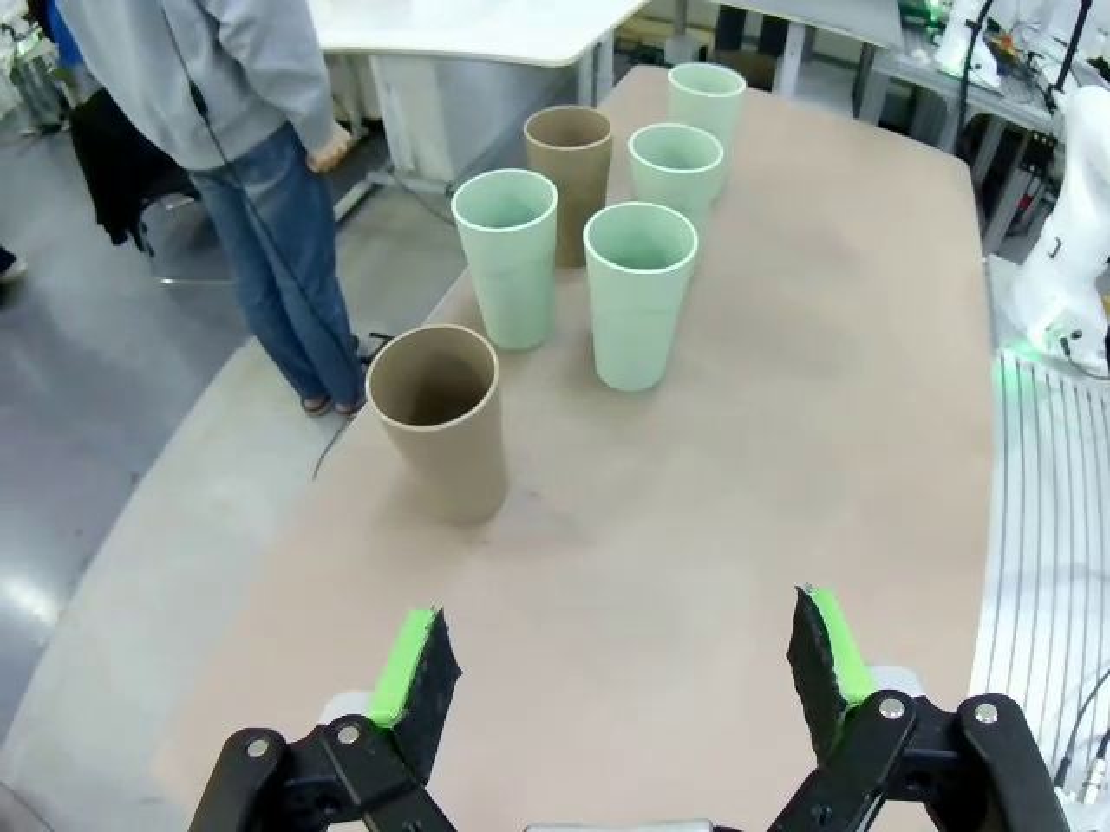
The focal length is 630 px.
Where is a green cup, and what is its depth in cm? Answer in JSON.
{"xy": [503, 208], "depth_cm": 54.3}
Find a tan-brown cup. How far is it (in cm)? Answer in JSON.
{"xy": [568, 139], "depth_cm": 60.8}
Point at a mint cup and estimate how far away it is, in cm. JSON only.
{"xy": [677, 146], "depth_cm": 57.9}
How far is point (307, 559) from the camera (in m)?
0.500
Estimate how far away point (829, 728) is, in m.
0.093
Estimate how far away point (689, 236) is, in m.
0.477
